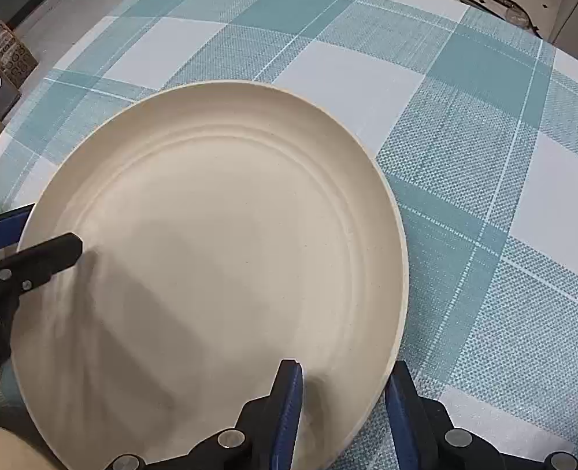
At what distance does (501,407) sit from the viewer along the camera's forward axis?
0.116 metres

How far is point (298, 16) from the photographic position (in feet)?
0.731

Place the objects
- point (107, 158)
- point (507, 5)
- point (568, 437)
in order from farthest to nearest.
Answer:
point (507, 5)
point (107, 158)
point (568, 437)

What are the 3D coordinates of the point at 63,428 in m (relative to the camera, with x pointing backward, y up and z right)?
(-0.127, -0.086, -0.115)

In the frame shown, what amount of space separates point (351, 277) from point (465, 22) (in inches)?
8.32

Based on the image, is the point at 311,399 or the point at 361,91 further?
the point at 361,91

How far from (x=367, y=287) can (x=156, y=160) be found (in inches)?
5.12

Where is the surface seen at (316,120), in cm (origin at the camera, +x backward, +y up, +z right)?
(-15.3, 5.1, 1.1)

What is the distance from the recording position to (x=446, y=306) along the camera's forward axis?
0.137 meters

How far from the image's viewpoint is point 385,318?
0.117m

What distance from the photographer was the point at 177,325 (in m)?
0.152

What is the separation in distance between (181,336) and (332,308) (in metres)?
0.069

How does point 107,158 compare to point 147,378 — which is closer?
point 147,378

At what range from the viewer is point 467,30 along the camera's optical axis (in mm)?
199

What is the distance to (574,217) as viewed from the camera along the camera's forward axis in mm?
140

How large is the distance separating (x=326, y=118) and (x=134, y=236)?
0.361ft

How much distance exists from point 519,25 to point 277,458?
4.051ft

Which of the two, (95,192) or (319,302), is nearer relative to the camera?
(319,302)

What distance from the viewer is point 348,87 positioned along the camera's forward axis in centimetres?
18.8

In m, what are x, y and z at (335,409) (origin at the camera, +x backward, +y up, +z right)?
(-0.114, -0.062, 0.015)

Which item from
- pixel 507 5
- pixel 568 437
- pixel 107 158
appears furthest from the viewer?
pixel 507 5

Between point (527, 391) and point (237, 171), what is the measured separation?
0.168 meters

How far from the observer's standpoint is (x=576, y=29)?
0.476 m
